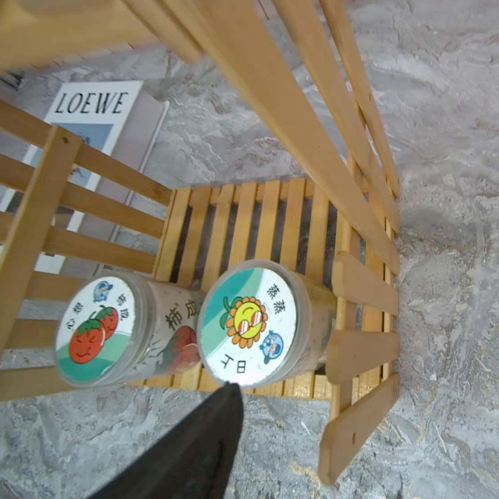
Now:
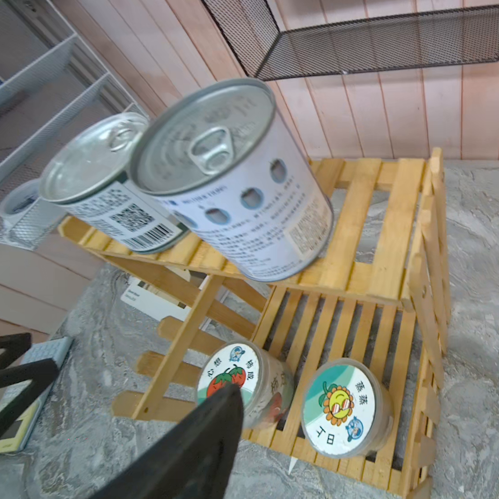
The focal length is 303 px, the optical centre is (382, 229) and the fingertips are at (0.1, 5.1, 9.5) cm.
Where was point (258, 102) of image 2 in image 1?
out of view
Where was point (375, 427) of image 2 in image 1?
[300, 337]
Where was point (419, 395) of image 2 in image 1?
[335, 278]
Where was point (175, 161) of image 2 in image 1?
out of view
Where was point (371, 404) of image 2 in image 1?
[291, 310]
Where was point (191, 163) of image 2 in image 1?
out of view
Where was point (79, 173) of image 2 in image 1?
out of view
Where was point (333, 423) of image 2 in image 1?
[243, 346]
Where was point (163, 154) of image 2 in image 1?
out of view
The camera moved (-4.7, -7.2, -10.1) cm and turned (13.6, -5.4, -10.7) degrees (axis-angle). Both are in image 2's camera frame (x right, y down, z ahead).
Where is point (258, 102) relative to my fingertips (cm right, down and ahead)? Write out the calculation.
Match in image 1: out of view, so can't triangulate
Depth ≈ 15.4 cm
Right of the camera ≈ -6.3 cm
Down from the camera ≈ -6.0 cm
From the fingertips = (right, down, depth) - fingertips = (-6.3, -6.0, 15.4) - (0.1, 5.1, 9.5) = (-6.4, -11.1, 5.9) cm
Would the fingertips close on that exact spot? no
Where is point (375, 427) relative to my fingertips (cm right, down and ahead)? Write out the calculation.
Match in image 1: (300, 337)
Lens distortion: small
Without the rotation = (300, 337) rotated by (-13.6, 5.4, 10.7) degrees = (295, 406)
Shift in x = 295 - 375 = -80 px
Pixels from centre = 295 - 382 = -87 px
Depth = (focal length * move right - pixels from centre * move ahead) / shift = (303 * (-4.7) - (-87) * (-10.1)) / (-80) = (-1424.1 - 878.7) / (-80) = -2302.8 / (-80) = 28.8 cm
Right of the camera ≈ -0.7 cm
Down from the camera ≈ 17.5 cm
From the fingertips = (right, down, depth) - fingertips = (-0.7, 17.5, 28.8) - (0.1, 5.1, 9.5) = (-0.8, 12.4, 19.3) cm
Would the fingertips close on that exact spot? no
